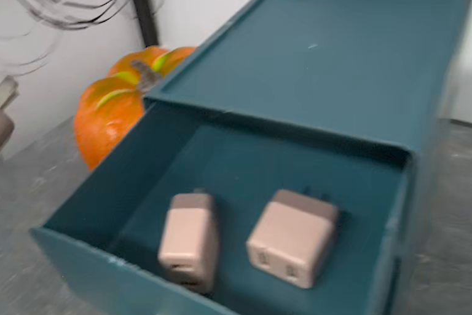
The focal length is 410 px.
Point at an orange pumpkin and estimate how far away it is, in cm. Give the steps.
Position in the image: (110, 111)
Opposite edges: (77, 144), (162, 48)
Apparent size = √((162 − 77)² + (144 − 48)²) = 128 px
True size ≈ 17.2 cm
Distance from the camera = focal length × true size / apparent size = 410 × 17.2 / 128 = 55.1 cm
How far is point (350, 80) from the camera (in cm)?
27.0
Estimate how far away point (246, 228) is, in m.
0.285
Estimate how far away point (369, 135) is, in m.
0.225
